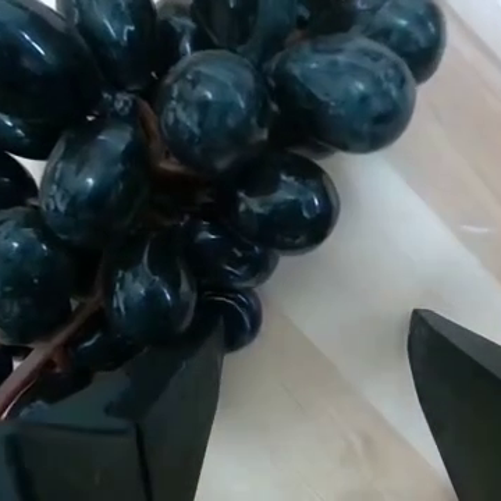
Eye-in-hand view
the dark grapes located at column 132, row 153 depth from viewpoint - 7.2 centimeters
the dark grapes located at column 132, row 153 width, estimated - 1.6 centimeters
